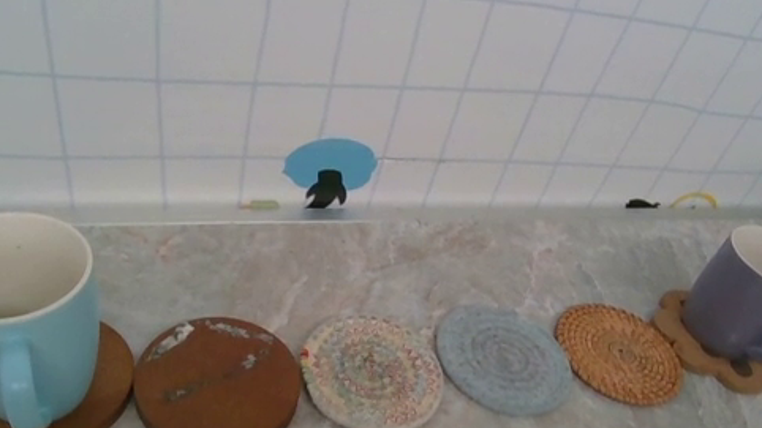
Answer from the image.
> Within the camera frame, is the lilac mug situated up or down from the grey-blue coaster near (505, 362)?
(A) down
(B) up
B
> Is the grey-blue coaster near (505, 362) too wide for a 0.047 metres grip?
(A) Yes
(B) No
A
> which way must the scuffed reddish coaster near (217, 387) travel sideways to end up centred in the photo?
(A) left
(B) right
B
> With the lilac mug as the goal, is the required motion of the pastel woven coaster near (372, 375) to the left or to the right in the image?
(A) left
(B) right
B
> Assuming the camera doesn't move, which way should the dark brown coaster near (106, 378) be pushed sideways so it sits in the horizontal centre of the image?
(A) left
(B) right
B
> Across the image, toward the orange woven coaster near (618, 354), which way does the lilac mug need to go? Left or right?
(A) right
(B) left
B
> vertically in the picture, does the lilac mug go down or up to reach the scuffed reddish coaster near (217, 387)?
(A) up
(B) down
B
